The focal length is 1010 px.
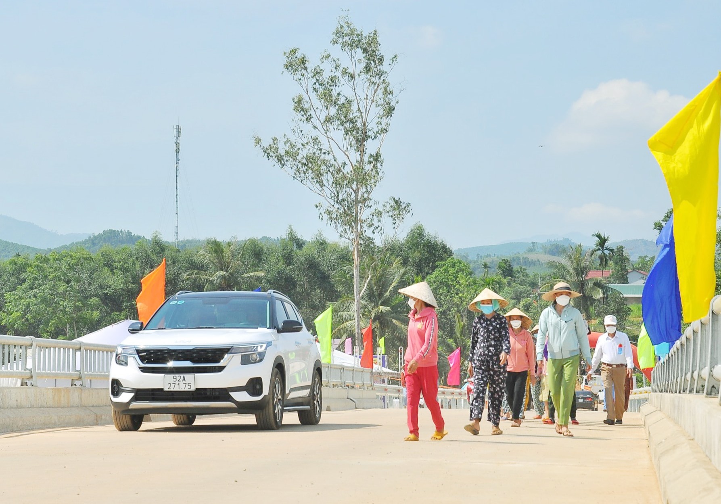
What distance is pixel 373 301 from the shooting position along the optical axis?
77.2m

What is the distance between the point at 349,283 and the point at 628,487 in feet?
220

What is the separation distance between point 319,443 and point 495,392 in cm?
346

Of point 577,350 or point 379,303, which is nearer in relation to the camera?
point 577,350

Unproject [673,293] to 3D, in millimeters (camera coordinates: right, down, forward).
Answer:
(4887, 648, 15812)

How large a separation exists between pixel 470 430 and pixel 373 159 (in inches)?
1685

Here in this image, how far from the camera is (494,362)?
14.0 m

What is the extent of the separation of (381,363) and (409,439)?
45514 millimetres

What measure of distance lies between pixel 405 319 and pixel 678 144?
233 ft

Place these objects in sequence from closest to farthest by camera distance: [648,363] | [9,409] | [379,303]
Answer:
[9,409] → [648,363] → [379,303]

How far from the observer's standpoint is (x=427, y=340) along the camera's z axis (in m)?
11.9

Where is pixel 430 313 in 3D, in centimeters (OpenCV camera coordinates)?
(83, 73, 1202)

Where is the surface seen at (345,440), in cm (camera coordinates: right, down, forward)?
(-18, 225, 1209)

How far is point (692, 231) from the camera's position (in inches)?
302

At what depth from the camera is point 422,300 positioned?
1192 cm

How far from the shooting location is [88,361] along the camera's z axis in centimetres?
1722

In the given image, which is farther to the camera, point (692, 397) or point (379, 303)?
point (379, 303)

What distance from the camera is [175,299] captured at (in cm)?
1464

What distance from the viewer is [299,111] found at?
2173 inches

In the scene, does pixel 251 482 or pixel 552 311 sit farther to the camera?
pixel 552 311

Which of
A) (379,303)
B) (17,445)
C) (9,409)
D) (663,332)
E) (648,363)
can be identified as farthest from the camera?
(379,303)

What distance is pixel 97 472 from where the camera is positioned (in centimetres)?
812

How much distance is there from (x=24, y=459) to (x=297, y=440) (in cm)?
347
